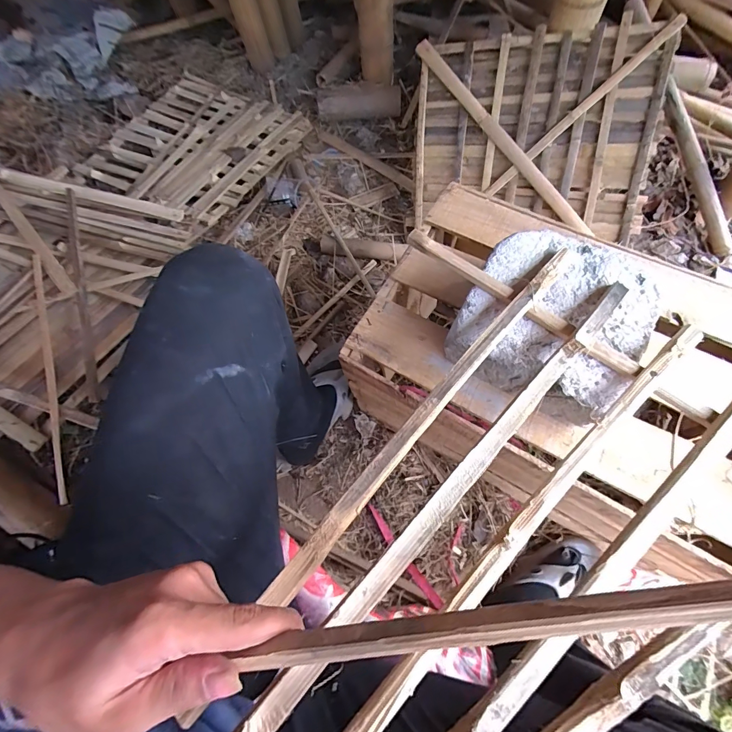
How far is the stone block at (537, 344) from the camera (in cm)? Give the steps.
Edge pixels: (466, 297), (630, 383)
Physical span ≈ 22.8 cm
Span in pixels = sqrt((630 - 466)^2 + (383 - 297)^2) = 185 px
Focal length ≈ 360 px
Depth = focal length * physical span / span in pixels = 360 * 22.8 / 185 = 44.4 cm
